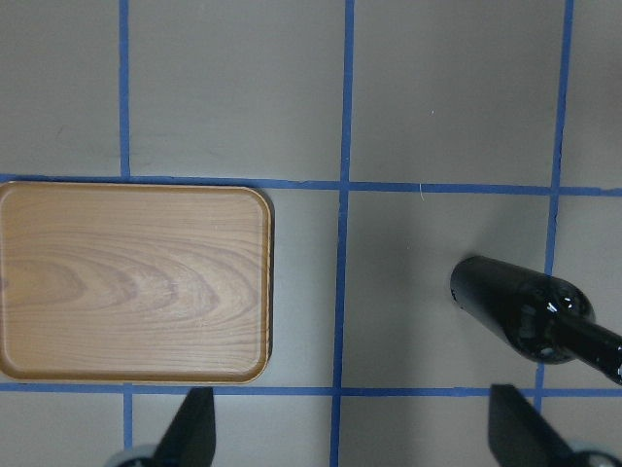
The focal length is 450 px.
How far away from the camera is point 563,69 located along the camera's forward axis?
50.7cm

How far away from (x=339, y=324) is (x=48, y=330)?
0.332 meters

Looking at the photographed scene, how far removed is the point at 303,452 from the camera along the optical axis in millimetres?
537

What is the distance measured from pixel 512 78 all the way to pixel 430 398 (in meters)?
0.381

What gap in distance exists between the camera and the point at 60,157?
1.623ft

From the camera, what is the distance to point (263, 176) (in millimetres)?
505

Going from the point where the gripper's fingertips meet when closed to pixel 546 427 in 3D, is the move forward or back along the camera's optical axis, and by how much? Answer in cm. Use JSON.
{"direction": "back", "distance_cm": 4.1}

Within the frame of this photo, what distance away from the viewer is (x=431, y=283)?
52.5 cm

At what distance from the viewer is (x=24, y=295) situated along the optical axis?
50.5cm

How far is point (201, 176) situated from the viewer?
50.3 cm

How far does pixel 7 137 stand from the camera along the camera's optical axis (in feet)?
1.608

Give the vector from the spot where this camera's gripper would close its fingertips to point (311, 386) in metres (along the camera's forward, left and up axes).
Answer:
(0.370, 0.015, -0.120)

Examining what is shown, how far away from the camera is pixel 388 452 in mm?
542

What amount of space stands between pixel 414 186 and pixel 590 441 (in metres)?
0.384

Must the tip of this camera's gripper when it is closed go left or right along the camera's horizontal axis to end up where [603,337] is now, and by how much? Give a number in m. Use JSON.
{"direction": "right", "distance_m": 0.184}

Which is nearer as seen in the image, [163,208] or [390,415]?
[163,208]

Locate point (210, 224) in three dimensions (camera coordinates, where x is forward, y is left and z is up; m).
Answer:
(0.506, 0.116, 0.013)

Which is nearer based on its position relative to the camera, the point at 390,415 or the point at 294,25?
the point at 294,25

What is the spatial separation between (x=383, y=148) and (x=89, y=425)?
46.6 cm

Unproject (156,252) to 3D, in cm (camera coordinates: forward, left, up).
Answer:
(50.7, 17.6, -1.9)

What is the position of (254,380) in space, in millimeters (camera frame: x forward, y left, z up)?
(526, 69, -170)

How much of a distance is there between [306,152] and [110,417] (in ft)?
1.253

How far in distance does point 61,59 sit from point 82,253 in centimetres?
21.1

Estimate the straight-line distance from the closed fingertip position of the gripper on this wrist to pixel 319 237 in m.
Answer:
0.358

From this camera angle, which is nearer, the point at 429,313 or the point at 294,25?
the point at 294,25
